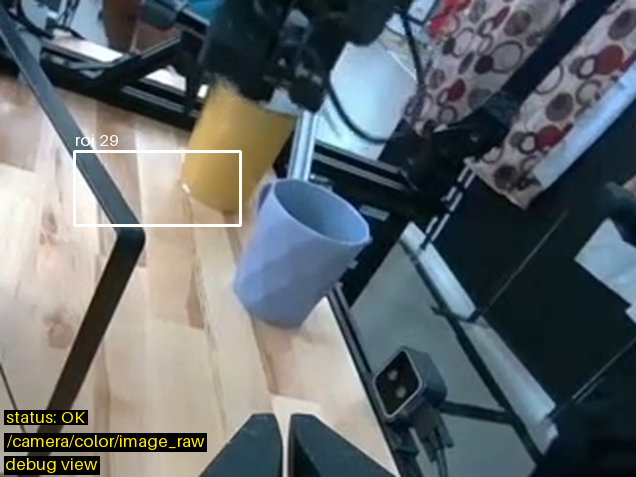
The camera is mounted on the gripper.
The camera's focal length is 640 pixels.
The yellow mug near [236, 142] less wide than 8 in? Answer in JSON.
{"result": true}
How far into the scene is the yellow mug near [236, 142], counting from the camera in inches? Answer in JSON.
{"result_in": 24.2}
